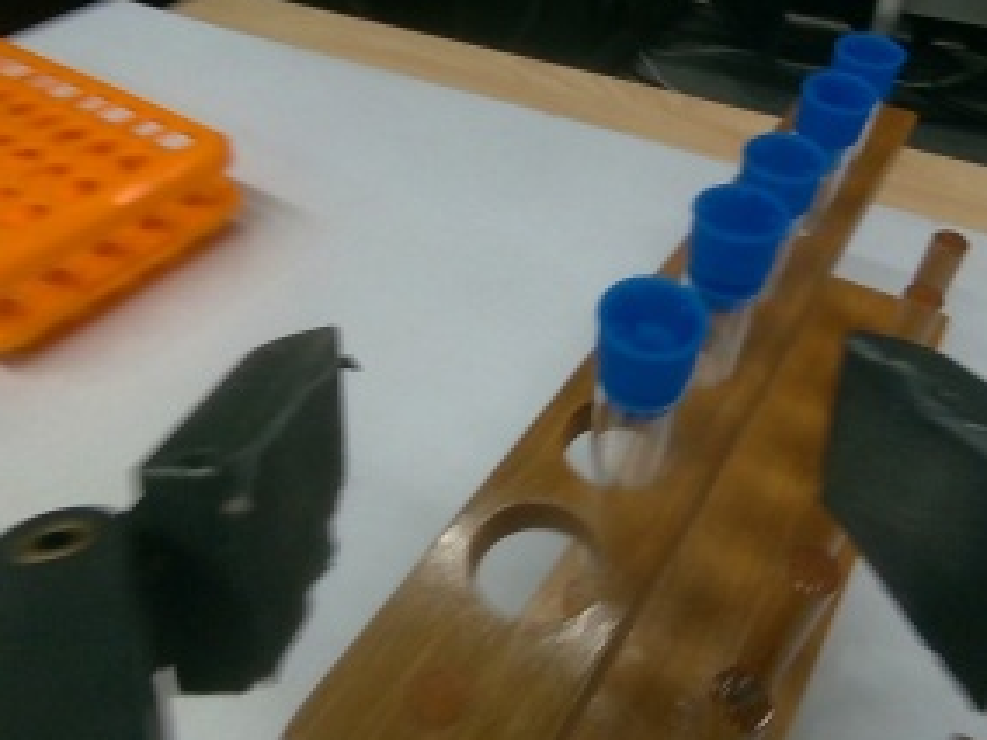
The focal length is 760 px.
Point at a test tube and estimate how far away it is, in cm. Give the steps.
Position in the image: (651, 314)
Opposite edges: (597, 379), (688, 385)
Size in the image = √((688 − 597)² + (385 − 379)²) = 91 px
True size ≈ 1.3 cm
Distance = focal length × true size / size in the image = 760 × 1.3 / 91 = 10.9 cm
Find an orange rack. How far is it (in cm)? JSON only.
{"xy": [12, 182], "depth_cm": 30.0}
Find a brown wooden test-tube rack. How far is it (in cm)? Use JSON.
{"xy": [651, 661], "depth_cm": 18.4}
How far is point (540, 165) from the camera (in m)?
0.38
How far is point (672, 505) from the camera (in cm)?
13.4
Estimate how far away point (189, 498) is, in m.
0.07
